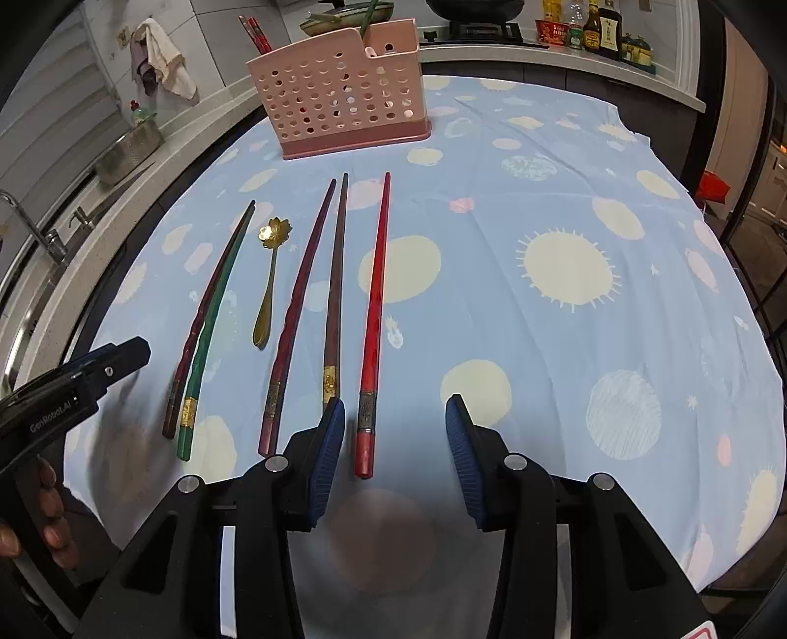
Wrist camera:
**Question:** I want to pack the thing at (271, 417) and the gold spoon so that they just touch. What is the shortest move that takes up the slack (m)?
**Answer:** 0.010m

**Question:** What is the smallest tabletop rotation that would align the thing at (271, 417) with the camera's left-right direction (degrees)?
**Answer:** 81°

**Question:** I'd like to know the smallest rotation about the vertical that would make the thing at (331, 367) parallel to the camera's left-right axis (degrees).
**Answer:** 89°

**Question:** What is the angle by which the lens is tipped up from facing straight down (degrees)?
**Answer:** 35°

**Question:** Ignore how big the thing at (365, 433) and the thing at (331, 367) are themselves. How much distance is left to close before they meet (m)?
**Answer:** 0.011m

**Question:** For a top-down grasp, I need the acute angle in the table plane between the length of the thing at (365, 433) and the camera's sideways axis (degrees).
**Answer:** 86°

